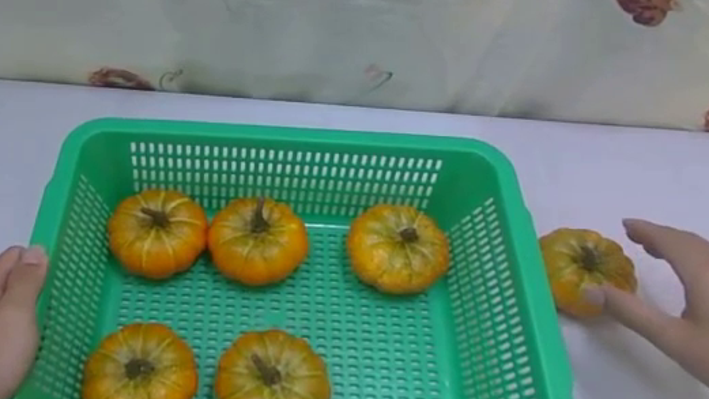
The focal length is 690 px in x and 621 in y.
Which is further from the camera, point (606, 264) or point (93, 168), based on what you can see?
point (606, 264)

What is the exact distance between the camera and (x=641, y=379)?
0.596 meters

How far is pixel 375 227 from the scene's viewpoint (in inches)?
22.48

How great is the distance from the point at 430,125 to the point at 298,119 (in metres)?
0.131

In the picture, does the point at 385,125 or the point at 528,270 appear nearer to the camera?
the point at 528,270

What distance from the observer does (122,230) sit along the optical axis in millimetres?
536

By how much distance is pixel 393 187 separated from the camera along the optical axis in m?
0.624

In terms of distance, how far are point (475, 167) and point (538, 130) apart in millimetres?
169

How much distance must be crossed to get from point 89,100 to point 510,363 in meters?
0.457

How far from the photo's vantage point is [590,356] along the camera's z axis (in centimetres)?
59.9

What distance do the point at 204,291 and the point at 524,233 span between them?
248 mm

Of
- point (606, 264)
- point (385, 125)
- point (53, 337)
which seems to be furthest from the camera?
point (385, 125)

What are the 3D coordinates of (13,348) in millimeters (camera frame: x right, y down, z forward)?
(-196, 97, 397)

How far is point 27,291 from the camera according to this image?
42.4 cm

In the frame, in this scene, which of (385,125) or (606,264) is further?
(385,125)

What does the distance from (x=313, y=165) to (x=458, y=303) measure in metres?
0.171

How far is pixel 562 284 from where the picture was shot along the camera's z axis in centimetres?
58.2

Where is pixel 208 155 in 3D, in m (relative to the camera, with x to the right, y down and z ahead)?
(-0.128, -0.041, 0.610)

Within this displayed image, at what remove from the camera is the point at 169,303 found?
1.838 feet

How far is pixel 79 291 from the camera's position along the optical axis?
0.508 meters

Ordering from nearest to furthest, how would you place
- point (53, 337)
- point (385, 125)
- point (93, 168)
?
1. point (53, 337)
2. point (93, 168)
3. point (385, 125)

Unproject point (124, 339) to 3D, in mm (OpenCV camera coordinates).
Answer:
(-161, 109, 493)

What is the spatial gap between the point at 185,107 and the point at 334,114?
0.490 ft
